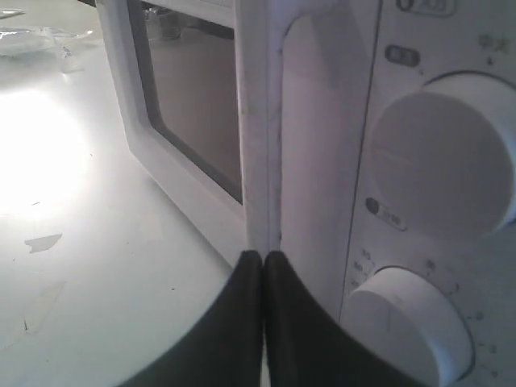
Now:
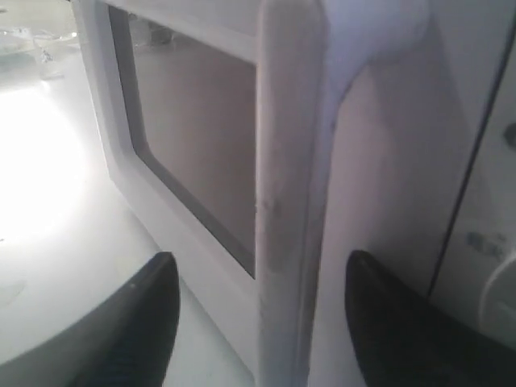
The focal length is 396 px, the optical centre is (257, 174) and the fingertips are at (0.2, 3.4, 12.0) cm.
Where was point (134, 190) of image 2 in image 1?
[151, 156]
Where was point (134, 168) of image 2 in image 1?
[151, 137]
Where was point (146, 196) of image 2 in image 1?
[162, 158]
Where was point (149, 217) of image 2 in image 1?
[165, 177]
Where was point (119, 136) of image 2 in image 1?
[137, 110]
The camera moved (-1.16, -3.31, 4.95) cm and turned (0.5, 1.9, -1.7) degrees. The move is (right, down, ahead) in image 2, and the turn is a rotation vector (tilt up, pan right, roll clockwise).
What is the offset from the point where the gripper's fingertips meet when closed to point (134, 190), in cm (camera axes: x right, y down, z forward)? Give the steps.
Same point in image 1: (151, 156)
Lens distortion: small
Without the rotation = (151, 156) rotated by (-0.5, -1.9, 1.7) degrees = (137, 156)
Parallax in y = 156 - 190 = -34 px
Pixels from centre = 156 - 174 = -18 px
Depth = (focal length · move down - pixels from centre · move ahead) / parallax = (396 · (-3.31) - (-18) · 4.95) / (-34) = (-1310.76 - (-89.1)) / (-34) = -1221.66 / (-34) = 35.9 cm
Right of the camera = (x - centre x) · depth / focal length = (134 - 257) · 35.9 / 396 = -11.2 cm
Down from the camera = (y - centre y) · depth / focal length = (190 - 174) · 35.9 / 396 = 1.5 cm
Offset = (right, down, depth) - fingertips = (-11.2, 1.5, 35.9) - (0.2, 3.4, 12.0) = (-11.4, -1.9, 23.9) cm
Is that point where the fingertips would close? no
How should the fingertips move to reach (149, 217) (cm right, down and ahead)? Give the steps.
Same point in image 1: (165, 177)
Lens distortion: small
Without the rotation = (165, 177) rotated by (-0.5, -1.9, 1.7) degrees = (151, 178)
Parallax in y = 178 - 217 = -39 px
Pixels from centre = 178 - 174 = 4 px
Depth = (focal length · move down - pixels from centre · move ahead) / parallax = (396 · (-3.31) - 4 · 4.95) / (-39) = (-1310.76 - 19.8) / (-39) = -1330.56 / (-39) = 34.1 cm
Right of the camera = (x - centre x) · depth / focal length = (149 - 257) · 34.1 / 396 = -9.3 cm
Down from the camera = (y - centre y) · depth / focal length = (217 - 174) · 34.1 / 396 = 3.7 cm
Offset = (right, down, depth) - fingertips = (-9.3, 3.7, 34.1) - (0.2, 3.4, 12.0) = (-9.5, 0.3, 22.1) cm
Is that point where the fingertips would close? no
